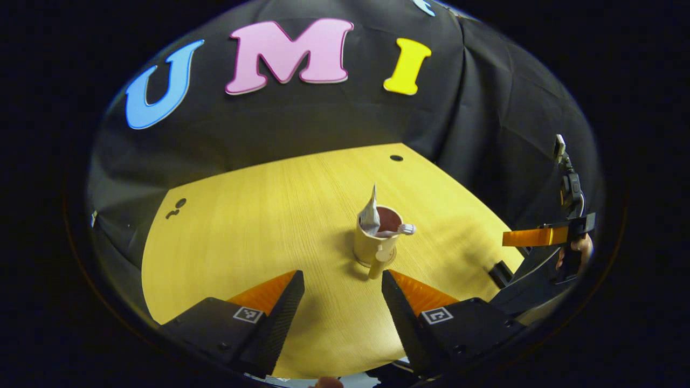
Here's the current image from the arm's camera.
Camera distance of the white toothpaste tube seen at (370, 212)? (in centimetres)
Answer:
Depth: 23.2 centimetres.
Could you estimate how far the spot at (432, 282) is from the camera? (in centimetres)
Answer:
Depth: 27.2 centimetres.
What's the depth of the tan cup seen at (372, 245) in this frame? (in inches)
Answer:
9.7 inches or so.
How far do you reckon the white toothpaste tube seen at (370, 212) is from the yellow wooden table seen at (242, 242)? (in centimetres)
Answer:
About 29.4 centimetres.
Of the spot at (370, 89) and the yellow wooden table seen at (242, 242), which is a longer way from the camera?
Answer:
The spot at (370, 89) is farther.
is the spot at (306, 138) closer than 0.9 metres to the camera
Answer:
Yep
